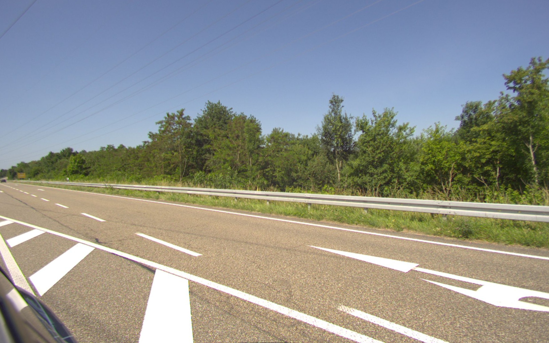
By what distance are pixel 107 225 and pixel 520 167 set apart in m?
17.6

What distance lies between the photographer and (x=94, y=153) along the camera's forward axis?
2439 inches

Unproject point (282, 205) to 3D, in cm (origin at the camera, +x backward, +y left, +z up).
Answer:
(-1028, -45, -122)

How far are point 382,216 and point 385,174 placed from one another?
7.67 meters

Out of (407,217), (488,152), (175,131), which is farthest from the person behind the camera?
(175,131)

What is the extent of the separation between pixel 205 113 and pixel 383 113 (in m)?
27.8

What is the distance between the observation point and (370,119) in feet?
52.5

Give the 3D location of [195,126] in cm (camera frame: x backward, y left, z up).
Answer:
(-3385, 884, 512)

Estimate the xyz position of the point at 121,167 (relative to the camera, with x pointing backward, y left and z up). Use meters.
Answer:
(-45.24, 23.55, 0.44)

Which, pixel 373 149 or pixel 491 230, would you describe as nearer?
pixel 491 230

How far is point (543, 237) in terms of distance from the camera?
533 cm

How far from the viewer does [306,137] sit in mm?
37442

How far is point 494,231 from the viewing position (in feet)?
19.1

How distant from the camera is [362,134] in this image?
621 inches

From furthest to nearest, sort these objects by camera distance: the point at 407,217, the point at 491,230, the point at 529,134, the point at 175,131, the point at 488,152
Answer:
the point at 175,131
the point at 488,152
the point at 529,134
the point at 407,217
the point at 491,230

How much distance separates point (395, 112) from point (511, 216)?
36.6ft

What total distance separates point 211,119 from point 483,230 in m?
36.0

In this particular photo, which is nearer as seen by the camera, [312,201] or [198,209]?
[312,201]

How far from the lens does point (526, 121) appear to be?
1026 cm

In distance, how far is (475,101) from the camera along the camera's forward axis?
50.5 ft

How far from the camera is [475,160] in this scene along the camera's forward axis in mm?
15552

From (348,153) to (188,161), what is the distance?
29.2 meters

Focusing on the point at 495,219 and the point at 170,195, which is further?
the point at 170,195
